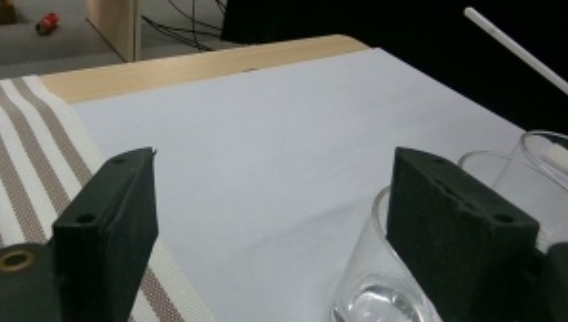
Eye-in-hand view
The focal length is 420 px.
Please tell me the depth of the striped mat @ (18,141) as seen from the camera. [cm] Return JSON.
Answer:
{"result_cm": 29.8}
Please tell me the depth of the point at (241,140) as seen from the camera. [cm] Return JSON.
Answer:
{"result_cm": 37.0}
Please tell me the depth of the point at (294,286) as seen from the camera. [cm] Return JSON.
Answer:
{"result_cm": 26.3}
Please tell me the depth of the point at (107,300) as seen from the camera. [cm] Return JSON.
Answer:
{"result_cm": 6.9}
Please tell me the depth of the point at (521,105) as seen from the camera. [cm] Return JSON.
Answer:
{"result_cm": 117.1}
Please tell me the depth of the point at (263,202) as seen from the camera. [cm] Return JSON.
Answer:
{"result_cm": 31.4}
